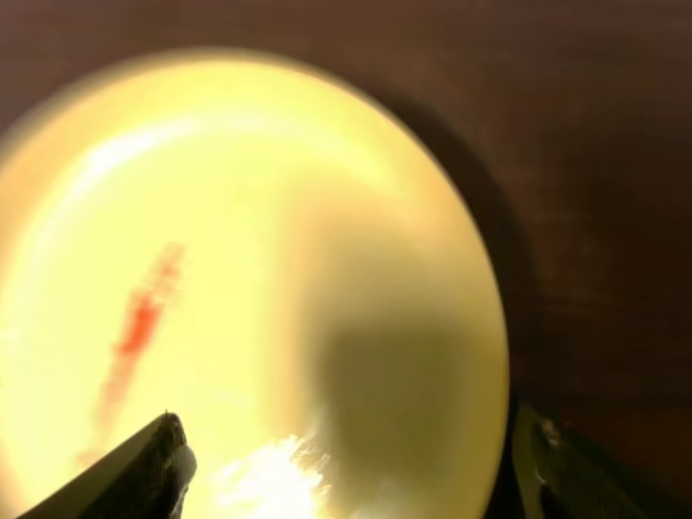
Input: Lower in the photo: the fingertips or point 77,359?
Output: the fingertips
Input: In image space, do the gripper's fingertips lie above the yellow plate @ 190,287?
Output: no
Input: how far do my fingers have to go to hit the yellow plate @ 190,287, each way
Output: 47 mm left, 1 mm up, 69 mm forward
